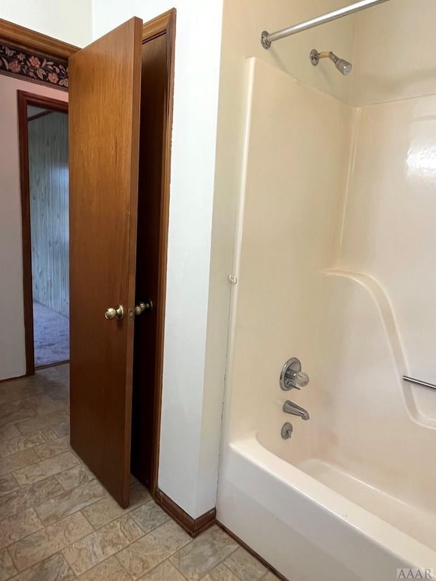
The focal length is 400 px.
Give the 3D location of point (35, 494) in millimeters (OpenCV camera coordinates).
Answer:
(-802, 897, 1764)

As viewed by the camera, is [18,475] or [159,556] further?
[18,475]

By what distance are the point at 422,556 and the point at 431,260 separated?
107 centimetres

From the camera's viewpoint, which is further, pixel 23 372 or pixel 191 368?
pixel 23 372

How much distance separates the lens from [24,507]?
169cm

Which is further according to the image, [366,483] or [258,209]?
[366,483]

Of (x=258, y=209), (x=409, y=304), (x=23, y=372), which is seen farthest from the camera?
(x=23, y=372)

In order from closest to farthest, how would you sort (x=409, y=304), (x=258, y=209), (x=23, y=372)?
(x=258, y=209), (x=409, y=304), (x=23, y=372)

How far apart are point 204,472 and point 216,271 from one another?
0.79 metres

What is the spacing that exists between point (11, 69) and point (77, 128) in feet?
2.39

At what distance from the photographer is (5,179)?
262 centimetres

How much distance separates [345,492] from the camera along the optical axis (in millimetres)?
1742

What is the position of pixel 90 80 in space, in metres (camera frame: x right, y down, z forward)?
(-0.50, -0.83, 1.58)

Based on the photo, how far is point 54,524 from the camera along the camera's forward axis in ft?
5.26

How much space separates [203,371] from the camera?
146cm

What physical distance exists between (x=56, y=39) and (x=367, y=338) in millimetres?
1818

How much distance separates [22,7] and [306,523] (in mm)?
2086

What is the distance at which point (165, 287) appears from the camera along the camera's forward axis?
156 cm

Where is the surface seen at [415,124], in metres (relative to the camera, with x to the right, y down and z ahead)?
(0.81, -0.68, 1.64)

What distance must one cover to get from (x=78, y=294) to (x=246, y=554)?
128 cm

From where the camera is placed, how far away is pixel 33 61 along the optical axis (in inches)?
80.7

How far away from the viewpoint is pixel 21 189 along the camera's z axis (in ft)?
8.81

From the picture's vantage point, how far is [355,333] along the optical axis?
5.99 ft
